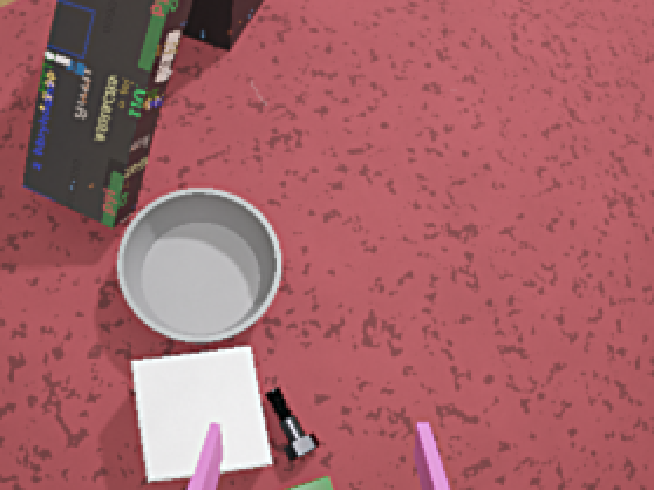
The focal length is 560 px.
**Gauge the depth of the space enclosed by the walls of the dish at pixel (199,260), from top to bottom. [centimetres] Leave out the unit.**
1.8

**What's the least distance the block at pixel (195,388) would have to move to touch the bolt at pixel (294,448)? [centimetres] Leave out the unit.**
0.4

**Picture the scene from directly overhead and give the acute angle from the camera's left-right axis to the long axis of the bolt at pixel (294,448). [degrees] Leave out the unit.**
61

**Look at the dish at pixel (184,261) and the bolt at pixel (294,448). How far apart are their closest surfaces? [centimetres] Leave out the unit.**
2.6

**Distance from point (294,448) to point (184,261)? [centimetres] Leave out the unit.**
9.4

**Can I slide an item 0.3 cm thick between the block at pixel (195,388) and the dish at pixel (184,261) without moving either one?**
yes

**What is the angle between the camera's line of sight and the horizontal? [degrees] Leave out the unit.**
64

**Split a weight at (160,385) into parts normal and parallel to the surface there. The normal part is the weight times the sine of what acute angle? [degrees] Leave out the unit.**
90

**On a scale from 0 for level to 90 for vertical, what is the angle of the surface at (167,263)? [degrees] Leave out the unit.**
0

